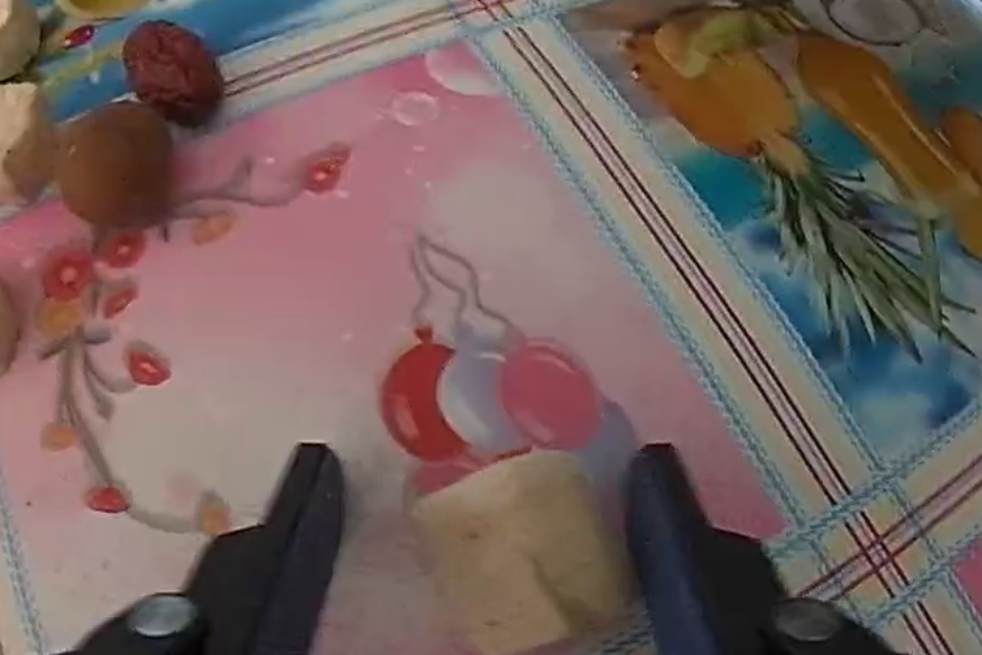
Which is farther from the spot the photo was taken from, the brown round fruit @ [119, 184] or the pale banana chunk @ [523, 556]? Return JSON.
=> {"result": "brown round fruit"}
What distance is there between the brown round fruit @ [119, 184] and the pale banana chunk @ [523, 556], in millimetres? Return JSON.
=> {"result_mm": 98}
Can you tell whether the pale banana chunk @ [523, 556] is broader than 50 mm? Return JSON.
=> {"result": false}
